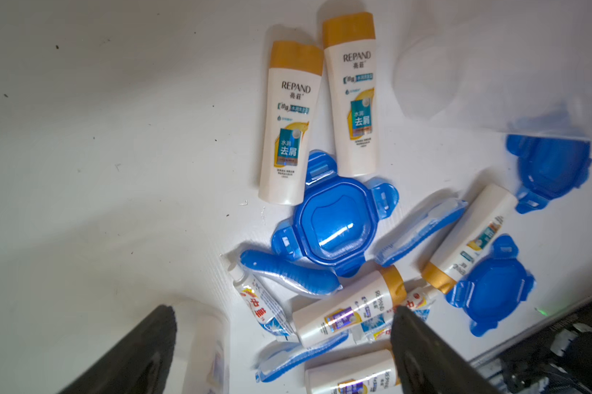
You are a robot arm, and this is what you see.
Only counting the approach direction, the bottle at [295, 73] is forward of the fingertip plane by 13.6 cm.
To line the gripper up with the bottle at [295, 73], it should move 0.9 cm right and 7.4 cm up.
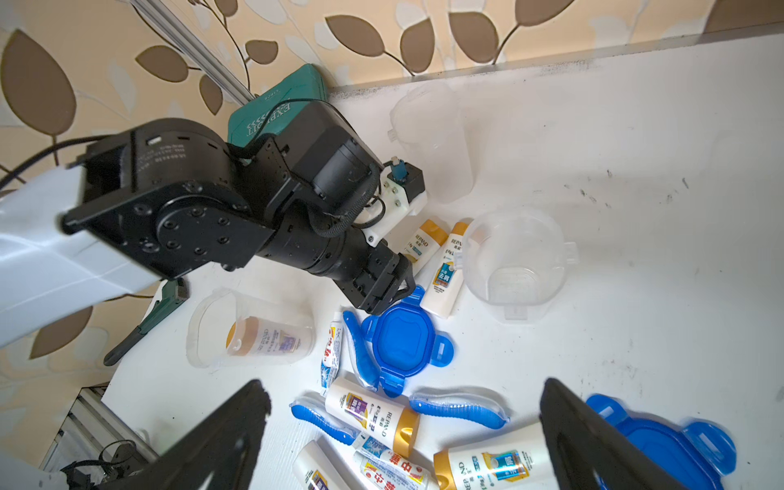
Only counting the approach direction, the toothpaste tube at [330, 361] is forward of the fingertip plane by 21.0 cm.
To line the gripper up with the white bottle at [317, 475], it should move 9.8 cm left and 28.9 cm down.
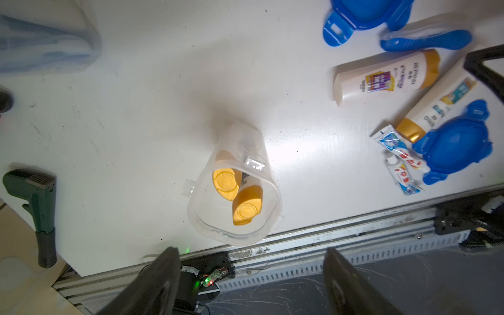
Only counting the approach direction, the blue lid at [356, 14] is forward of the fingertip plane by 18.8 cm.
To line the gripper up with the blue lid at [356, 14], it should move 12.1 cm right and 13.4 cm up.
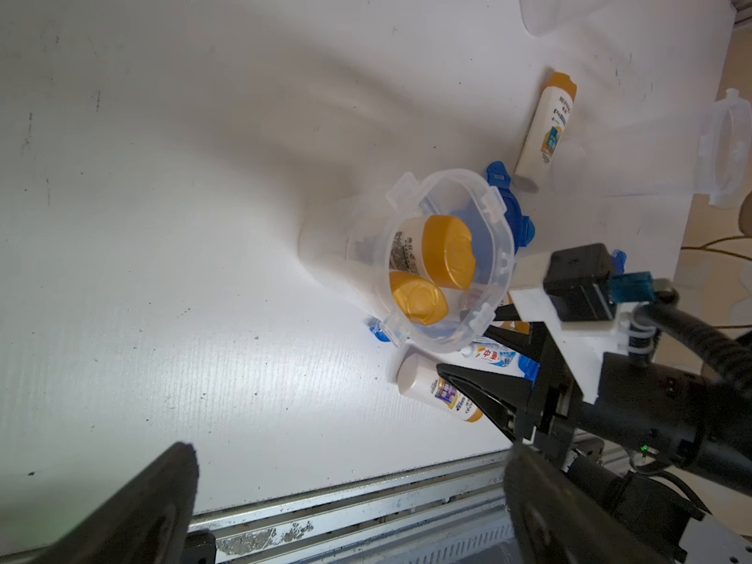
Only counting the approach direction, the bottle at [557, 98] is forward of the fingertip plane by 31.5 cm.
To line the gripper up with the bottle at [557, 98], it should move 21.9 cm right and 10.0 cm up.
